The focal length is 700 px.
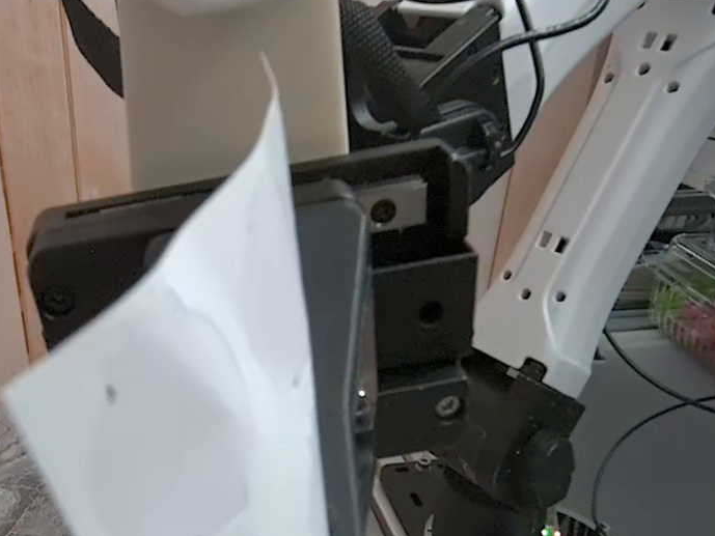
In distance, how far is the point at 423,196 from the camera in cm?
16.5

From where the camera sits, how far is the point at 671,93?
412mm

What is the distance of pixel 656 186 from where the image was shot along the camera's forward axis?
41.7cm

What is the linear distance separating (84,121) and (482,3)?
0.408 metres

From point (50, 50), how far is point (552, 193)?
410 mm

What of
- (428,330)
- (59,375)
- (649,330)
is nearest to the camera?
(59,375)

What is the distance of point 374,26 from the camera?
0.239m

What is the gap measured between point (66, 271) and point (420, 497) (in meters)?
0.429

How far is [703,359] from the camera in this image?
0.769m

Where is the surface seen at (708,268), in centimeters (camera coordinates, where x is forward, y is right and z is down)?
(78.2, 33.8, 0.9)

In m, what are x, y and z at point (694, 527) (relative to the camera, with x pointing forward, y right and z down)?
(0.537, 0.239, 0.180)

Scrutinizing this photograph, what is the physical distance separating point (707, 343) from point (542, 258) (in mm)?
424

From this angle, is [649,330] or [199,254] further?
[649,330]

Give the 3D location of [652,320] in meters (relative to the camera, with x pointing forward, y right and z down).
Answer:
(0.838, 0.311, 0.063)

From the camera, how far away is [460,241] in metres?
0.172

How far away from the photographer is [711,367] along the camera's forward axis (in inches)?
29.79

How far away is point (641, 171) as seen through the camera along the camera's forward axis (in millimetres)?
413

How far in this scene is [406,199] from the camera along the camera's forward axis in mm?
164

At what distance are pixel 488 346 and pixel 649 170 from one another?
4.58 inches

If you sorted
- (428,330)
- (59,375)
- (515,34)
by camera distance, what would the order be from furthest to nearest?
1. (515,34)
2. (428,330)
3. (59,375)

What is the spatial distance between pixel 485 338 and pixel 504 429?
2.01 inches

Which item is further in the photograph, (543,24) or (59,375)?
(543,24)
